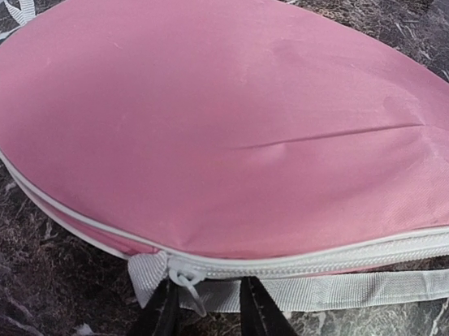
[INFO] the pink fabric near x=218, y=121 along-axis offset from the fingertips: 2.9 inches
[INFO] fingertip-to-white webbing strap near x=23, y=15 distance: 11.5 inches
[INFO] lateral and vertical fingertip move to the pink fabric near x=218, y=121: right 0.2 inches; up 1.5 inches
